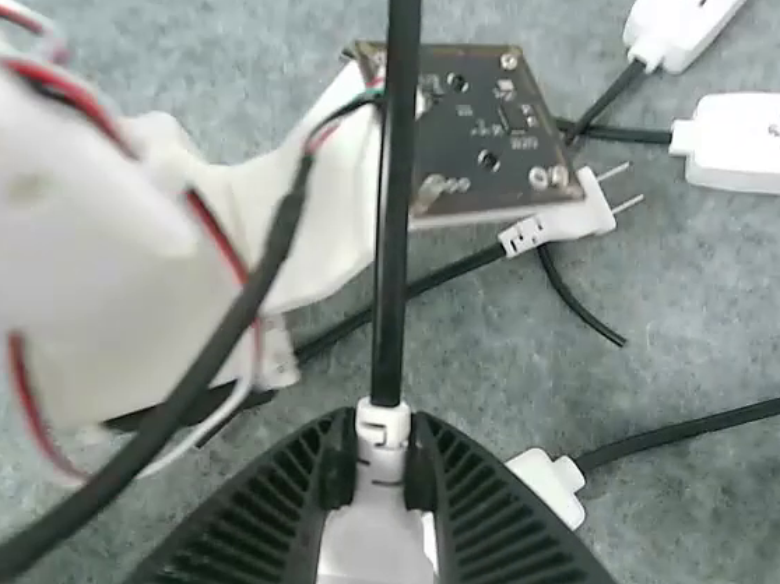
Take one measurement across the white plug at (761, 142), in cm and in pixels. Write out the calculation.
Physical size ≈ 3.4 cm
Edge pixels: (760, 192), (763, 94)
Size in the image = √((763 − 760)² + (192 − 94)²) = 98 px
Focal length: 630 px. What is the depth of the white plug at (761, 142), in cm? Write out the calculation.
Distance from the camera = focal length × physical size / size in the image = 630 × 3.4 / 98 = 21.9 cm
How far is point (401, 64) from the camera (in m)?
0.11
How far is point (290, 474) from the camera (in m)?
0.11
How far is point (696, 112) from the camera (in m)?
0.23
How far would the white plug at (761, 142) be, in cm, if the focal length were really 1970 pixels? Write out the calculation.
Distance from the camera = focal length × physical size / size in the image = 1970 × 3.4 / 98 = 68.3 cm
